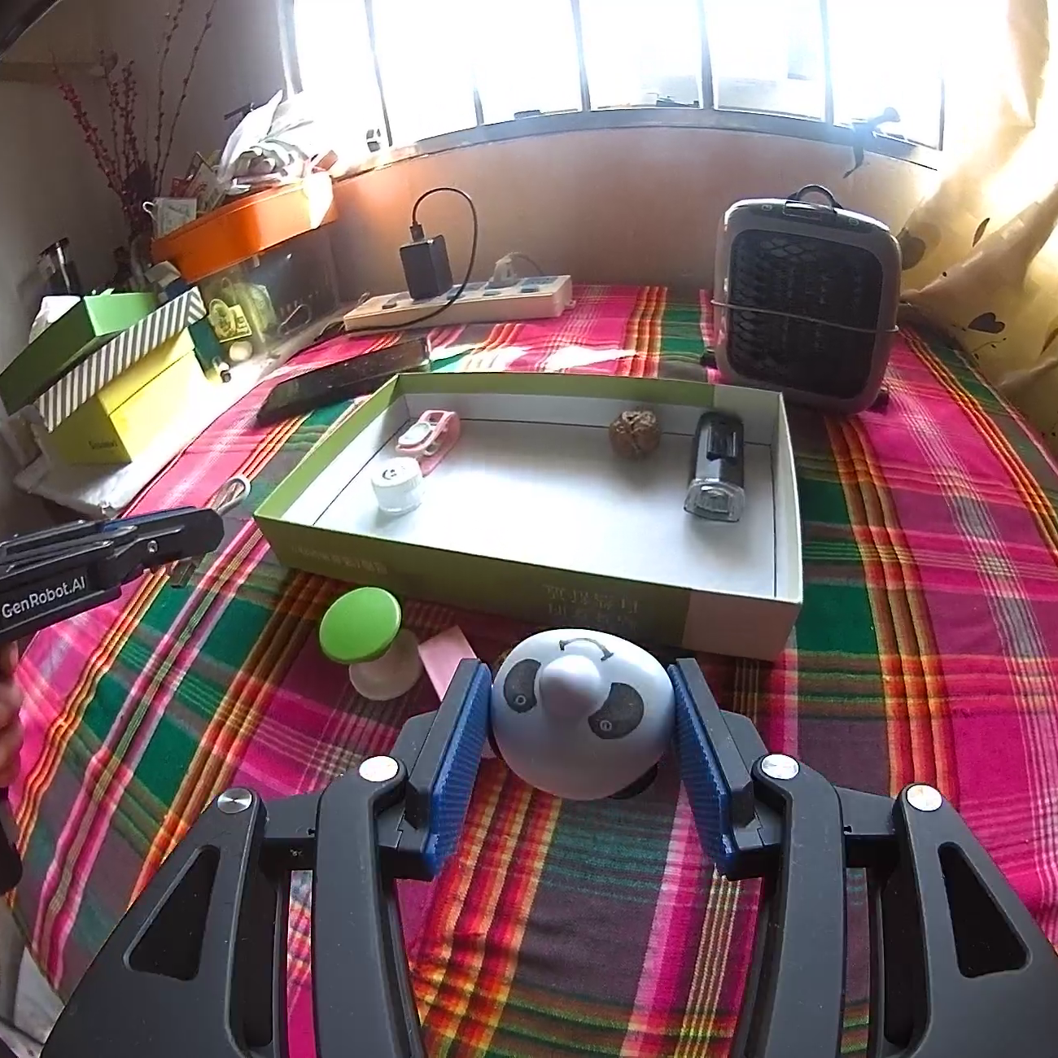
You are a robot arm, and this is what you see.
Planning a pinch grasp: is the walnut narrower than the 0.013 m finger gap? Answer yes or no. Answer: No
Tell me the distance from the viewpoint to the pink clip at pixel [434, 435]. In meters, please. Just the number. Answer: 0.272
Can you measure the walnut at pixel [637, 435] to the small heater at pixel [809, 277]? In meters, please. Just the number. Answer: 0.145
